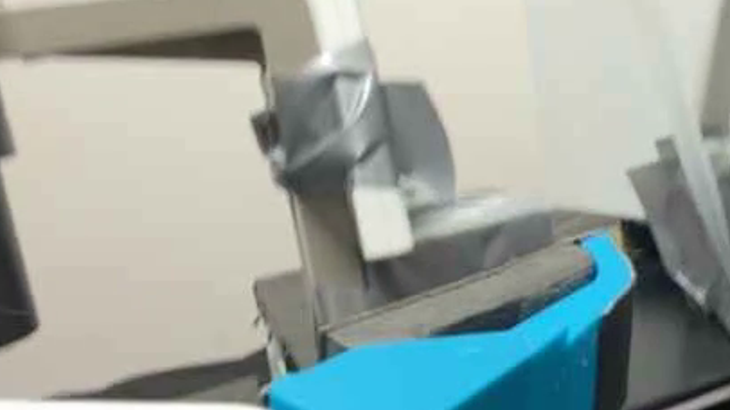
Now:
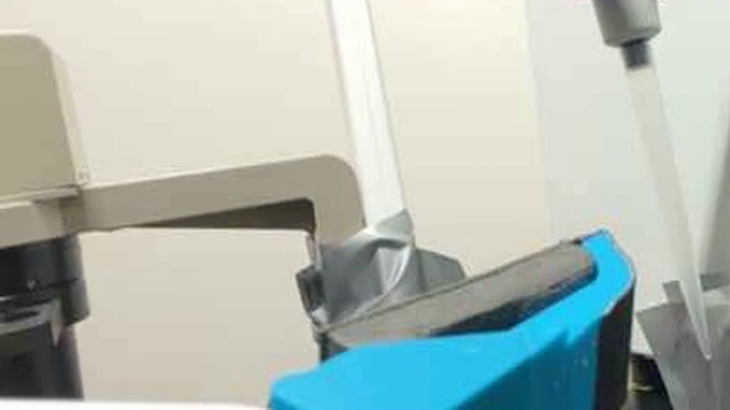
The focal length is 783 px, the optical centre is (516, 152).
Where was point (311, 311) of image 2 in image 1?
[269, 153]
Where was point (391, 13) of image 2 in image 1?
out of view
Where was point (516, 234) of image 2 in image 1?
[504, 113]
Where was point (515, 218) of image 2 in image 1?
[502, 97]
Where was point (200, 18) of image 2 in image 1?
out of view
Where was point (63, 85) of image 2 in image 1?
out of view
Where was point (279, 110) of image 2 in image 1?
out of view
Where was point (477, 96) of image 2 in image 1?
out of view
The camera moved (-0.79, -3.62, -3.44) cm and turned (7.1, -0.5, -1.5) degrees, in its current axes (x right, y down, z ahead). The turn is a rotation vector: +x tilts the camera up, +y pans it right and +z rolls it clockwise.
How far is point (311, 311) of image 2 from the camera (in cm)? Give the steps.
In image 1: (269, 153)
Lens distortion: small
Without the rotation = (269, 153) rotated by (-7.1, 0.5, 1.5) degrees = (273, 244)
Shift in y = 244 - 311 = -67 px
Pixels from centre = 244 - 152 = 92 px
Depth = (focal length × move down - pixels from centre × move ahead) / shift = (783 × (-3.62) - 92 × (-3.44)) / (-67) = (-2834.46 - (-316.48)) / (-67) = -2517.98 / (-67) = 37.6 cm
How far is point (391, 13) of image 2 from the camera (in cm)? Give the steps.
In image 1: out of view, so can't triangulate
Estimated depth ≈ 103.9 cm
